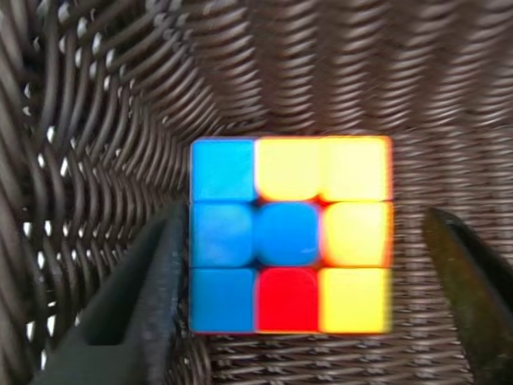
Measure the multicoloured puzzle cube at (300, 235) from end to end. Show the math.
Physical size ≈ 5.8 cm
Edge pixels: (191, 235), (392, 235)
Size in pixels = 392 − 191 = 201 px
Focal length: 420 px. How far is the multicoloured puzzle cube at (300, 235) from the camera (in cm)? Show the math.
Distance = focal length × physical size / size in pixels = 420 × 5.8 / 201 = 12.1 cm
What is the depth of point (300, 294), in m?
0.118
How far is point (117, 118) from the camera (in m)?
0.126
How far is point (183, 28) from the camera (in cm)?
12.3
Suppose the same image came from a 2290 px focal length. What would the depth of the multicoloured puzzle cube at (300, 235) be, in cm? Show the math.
Distance = focal length × physical size / size in pixels = 2290 × 5.8 / 201 = 66.1 cm
